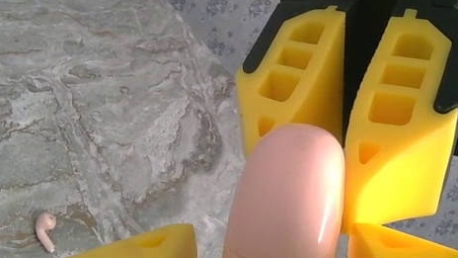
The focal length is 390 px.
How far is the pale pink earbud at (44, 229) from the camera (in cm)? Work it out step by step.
Physical size ≈ 2.9 cm
Opposite edges: (44, 247), (45, 211)
Apparent size = sqrt((45 - 44)^2 + (247 - 211)^2) = 36 px
Distance = focal length * physical size / apparent size = 390 * 2.9 / 36 = 31.4 cm
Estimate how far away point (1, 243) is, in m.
0.30
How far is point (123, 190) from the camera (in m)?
0.41
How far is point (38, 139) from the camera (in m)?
0.37
